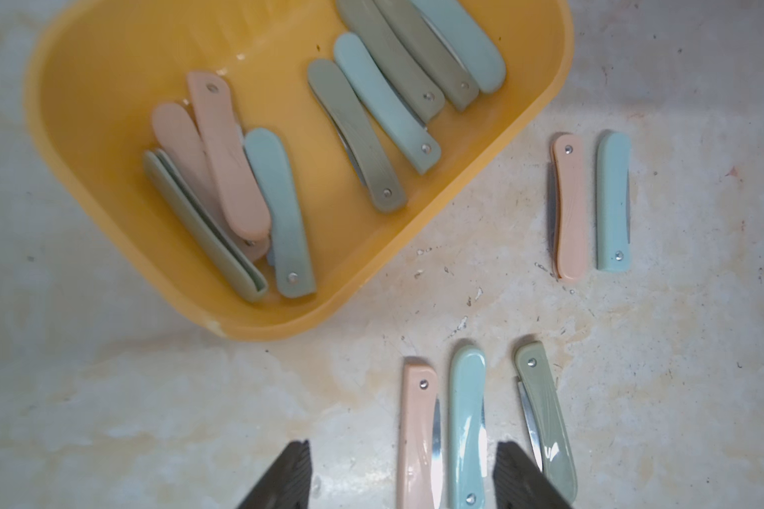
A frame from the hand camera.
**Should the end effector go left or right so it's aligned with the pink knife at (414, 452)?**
Right

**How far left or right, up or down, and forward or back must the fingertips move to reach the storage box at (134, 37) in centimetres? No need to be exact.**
12 centimetres to the left, 10 centimetres up, 12 centimetres forward

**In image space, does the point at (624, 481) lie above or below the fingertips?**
Below

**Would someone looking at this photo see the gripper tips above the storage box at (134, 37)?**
No

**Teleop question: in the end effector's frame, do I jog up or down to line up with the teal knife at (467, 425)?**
Down

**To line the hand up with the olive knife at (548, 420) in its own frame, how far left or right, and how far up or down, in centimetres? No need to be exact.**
10 centimetres to the right, 10 centimetres down

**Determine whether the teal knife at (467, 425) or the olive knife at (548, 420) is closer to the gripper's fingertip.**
The teal knife

